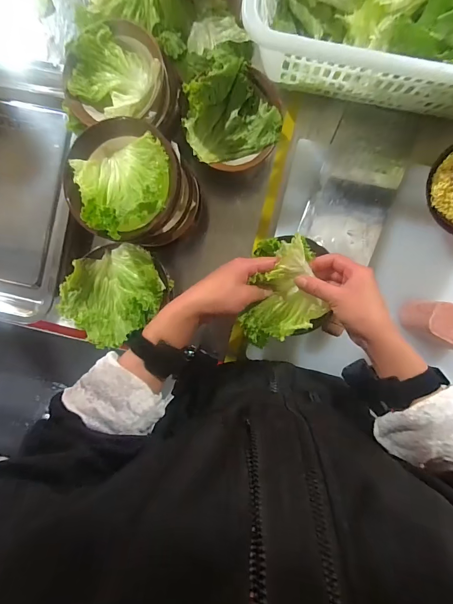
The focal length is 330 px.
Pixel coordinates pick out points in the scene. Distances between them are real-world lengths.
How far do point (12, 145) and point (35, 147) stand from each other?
0.036 metres

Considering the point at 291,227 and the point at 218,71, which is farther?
the point at 291,227

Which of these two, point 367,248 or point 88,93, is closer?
point 88,93

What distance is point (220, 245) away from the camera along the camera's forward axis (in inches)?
21.79

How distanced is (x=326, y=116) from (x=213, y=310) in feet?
1.193

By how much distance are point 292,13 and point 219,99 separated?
0.178m

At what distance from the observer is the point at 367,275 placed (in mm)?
402

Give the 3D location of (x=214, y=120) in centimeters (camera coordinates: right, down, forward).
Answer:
(-1.7, -25.3, 45.8)

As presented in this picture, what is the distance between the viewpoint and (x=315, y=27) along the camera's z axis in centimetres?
47.2

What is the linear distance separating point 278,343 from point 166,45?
0.470 metres

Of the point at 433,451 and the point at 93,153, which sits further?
the point at 93,153

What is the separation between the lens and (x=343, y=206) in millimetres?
506

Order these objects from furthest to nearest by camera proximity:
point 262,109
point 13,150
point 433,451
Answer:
point 13,150
point 262,109
point 433,451

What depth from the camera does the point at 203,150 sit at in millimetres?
450

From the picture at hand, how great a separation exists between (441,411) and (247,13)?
475 mm

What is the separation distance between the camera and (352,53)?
0.387 metres

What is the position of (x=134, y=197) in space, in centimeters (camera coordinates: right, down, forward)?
(-10.7, -12.1, 38.3)

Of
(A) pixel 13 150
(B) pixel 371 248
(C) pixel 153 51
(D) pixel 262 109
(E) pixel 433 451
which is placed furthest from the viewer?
(A) pixel 13 150

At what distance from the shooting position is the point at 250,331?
1.431 feet

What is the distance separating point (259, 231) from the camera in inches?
21.19

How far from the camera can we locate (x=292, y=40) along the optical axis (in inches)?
15.16

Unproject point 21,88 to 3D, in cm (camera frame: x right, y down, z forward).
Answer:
(-42.1, -44.0, 67.3)

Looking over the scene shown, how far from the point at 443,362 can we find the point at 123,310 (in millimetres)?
498
